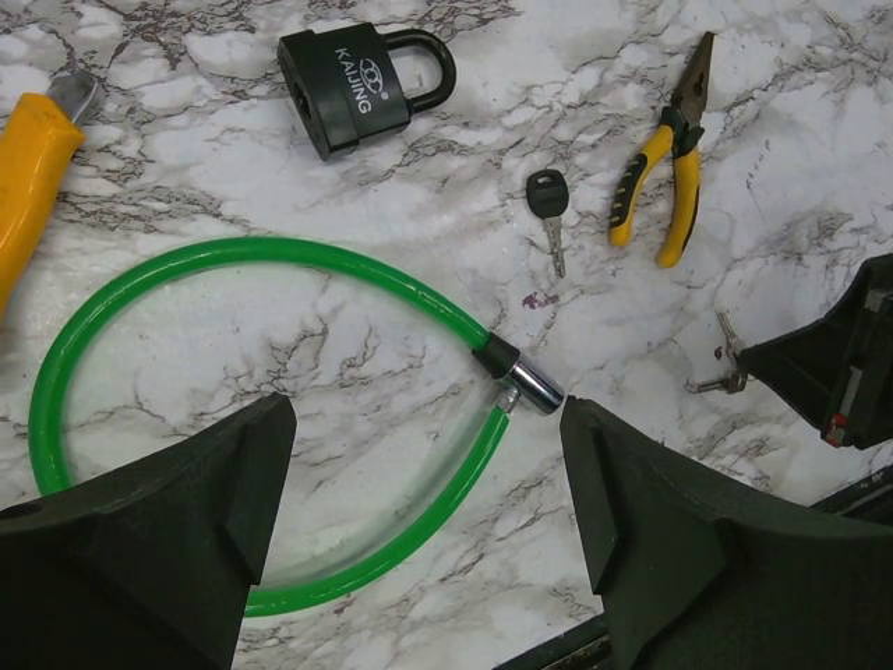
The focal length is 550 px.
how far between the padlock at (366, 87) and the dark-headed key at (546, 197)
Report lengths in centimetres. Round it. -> approx 12 cm
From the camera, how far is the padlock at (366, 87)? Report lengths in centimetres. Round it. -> The depth is 26 cm.
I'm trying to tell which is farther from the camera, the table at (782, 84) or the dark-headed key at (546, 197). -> Farther: the table
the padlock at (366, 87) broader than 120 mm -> No
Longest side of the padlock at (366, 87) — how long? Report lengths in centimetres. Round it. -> Probably 9 cm.
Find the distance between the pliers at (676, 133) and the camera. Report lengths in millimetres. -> Approximately 346 mm.
